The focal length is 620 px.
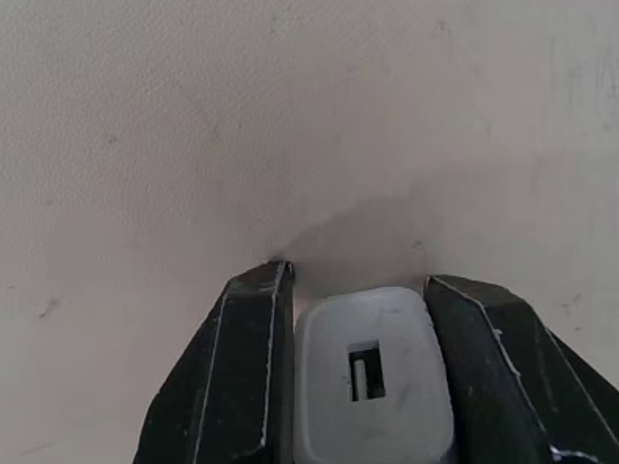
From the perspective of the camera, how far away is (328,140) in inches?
3.78

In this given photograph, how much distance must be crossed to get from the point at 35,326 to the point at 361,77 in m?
0.07

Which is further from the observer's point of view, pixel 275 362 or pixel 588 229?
pixel 588 229

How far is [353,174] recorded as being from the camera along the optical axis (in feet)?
0.32

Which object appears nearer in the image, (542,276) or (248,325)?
(248,325)

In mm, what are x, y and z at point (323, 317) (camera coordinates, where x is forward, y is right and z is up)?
(94, 2, -13)

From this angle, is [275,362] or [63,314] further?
[63,314]

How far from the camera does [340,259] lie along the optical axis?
0.10 meters

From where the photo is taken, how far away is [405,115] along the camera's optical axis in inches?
3.70

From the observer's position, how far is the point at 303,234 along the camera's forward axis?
4.06 inches

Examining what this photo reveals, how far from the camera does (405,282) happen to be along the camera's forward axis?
0.11 m

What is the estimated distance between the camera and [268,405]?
0.07 meters

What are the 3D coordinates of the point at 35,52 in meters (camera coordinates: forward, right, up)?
(0.091, -0.040, 0.027)

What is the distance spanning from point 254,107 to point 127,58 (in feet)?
0.07

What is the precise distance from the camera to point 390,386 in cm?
8.4

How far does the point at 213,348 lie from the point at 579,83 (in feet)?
0.21

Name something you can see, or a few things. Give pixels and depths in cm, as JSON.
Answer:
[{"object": "white charger", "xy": [362, 384], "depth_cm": 8.5}]
